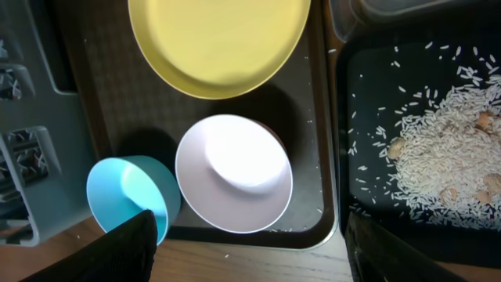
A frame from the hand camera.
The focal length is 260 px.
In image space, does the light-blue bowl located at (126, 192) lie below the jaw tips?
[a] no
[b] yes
a
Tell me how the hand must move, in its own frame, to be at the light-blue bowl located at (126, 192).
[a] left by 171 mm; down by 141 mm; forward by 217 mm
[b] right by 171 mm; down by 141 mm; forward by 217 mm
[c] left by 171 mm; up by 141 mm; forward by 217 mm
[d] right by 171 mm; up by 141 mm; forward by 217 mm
a
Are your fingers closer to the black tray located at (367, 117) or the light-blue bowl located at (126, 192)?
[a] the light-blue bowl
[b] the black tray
b
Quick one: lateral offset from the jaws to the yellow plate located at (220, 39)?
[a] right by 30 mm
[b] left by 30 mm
b
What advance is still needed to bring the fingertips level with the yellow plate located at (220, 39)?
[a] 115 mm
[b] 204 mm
b
